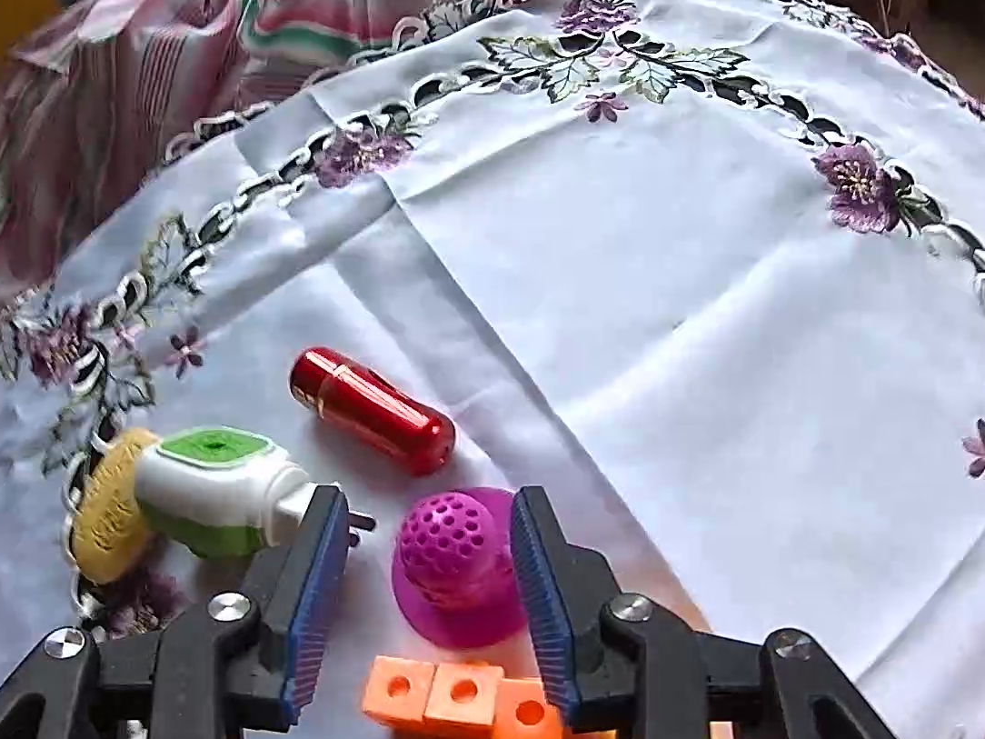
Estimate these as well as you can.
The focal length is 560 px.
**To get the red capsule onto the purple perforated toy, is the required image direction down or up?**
down

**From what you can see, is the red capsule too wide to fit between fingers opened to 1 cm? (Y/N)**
Y

